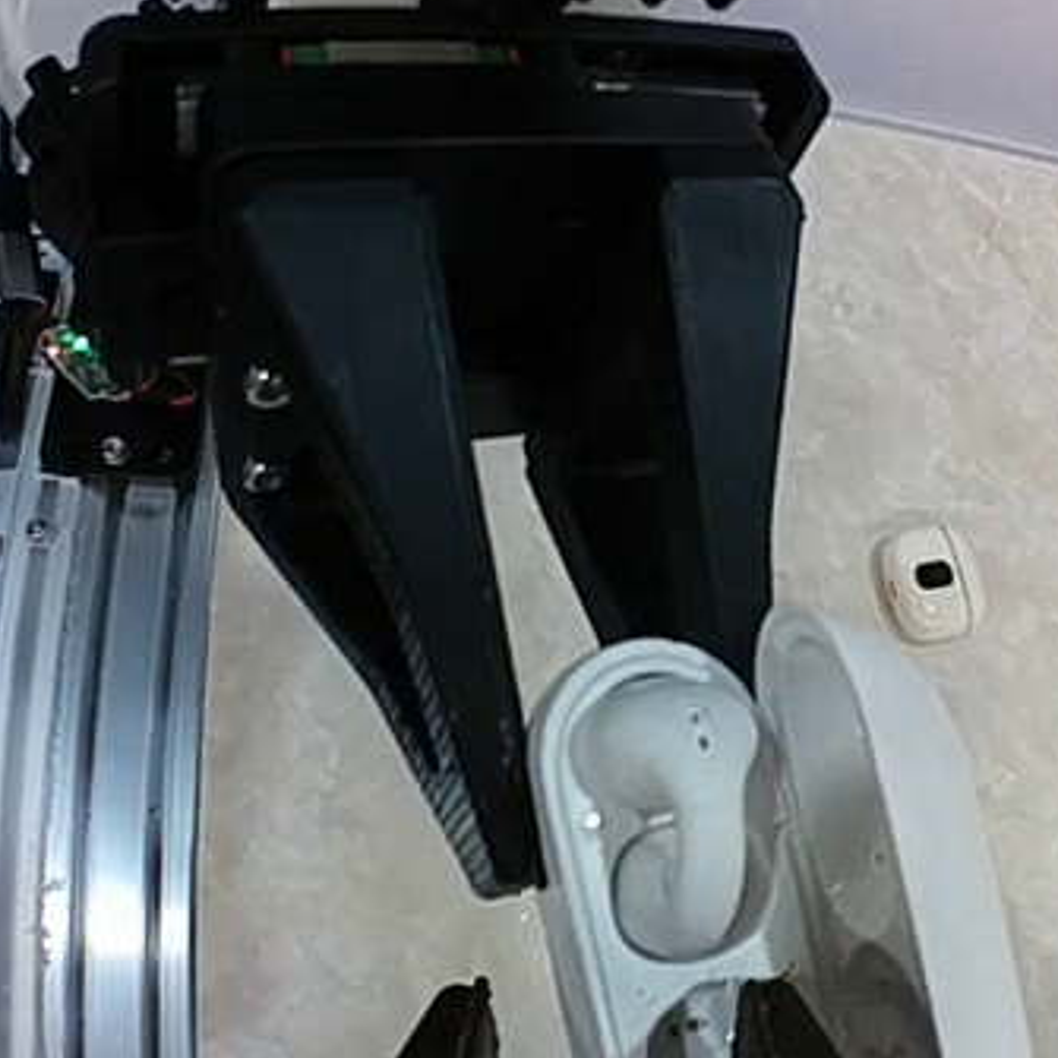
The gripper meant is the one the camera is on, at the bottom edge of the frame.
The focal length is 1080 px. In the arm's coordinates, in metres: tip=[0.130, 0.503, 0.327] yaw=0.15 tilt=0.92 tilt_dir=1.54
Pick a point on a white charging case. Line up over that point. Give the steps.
White charging case: at (873, 904)
Spot straight below the gripper: (614, 1030)
Gap right in the picture ≈ 0.020 m
Gap up in the picture ≈ 0.010 m
Picture right, in the arm's axes = (cos(yaw), sin(yaw)) = (cos(0.15), sin(0.15)) = (0.989, 0.149)
Picture up, in the arm's axes = (-sin(yaw), cos(yaw)) = (-0.149, 0.989)
Move = gap right × picture right + gap up × picture up = 0.020 × (0.989, 0.149) + 0.010 × (-0.149, 0.989) = (0.018, 0.013) m
New position = tip + move = (0.130, 0.503) + (0.018, 0.013) = (0.148, 0.516) m
Distance to move = √(0.018² + 0.013²) = 0.022 m
Lined up before moving (within 0.02 m)? 0.022 ≥ 0.02, so no
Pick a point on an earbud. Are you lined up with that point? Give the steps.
Earbud: at (671, 746)
Spot straight below the gripper: (614, 1030)
Gap right in the picture ≈ 0.004 m
Gap up in the picture ≈ 0.026 m
Picture right, in the arm's axes = (cos(yaw), sin(yaw)) = (cos(0.15), sin(0.15)) = (0.989, 0.149)
Picture up, in the arm's axes = (-sin(yaw), cos(yaw)) = (-0.149, 0.989)
Move = gap right × picture right + gap up × picture up = 0.004 × (0.989, 0.149) + 0.026 × (-0.149, 0.989) = (0.000, 0.026) m
New position = tip + move = (0.130, 0.503) + (0.000, 0.026) = (0.130, 0.529) m
Distance to move = √(0.000² + 0.026²) = 0.026 m
Lined up (within 0.02 m)? 0.026 ≥ 0.02, so no
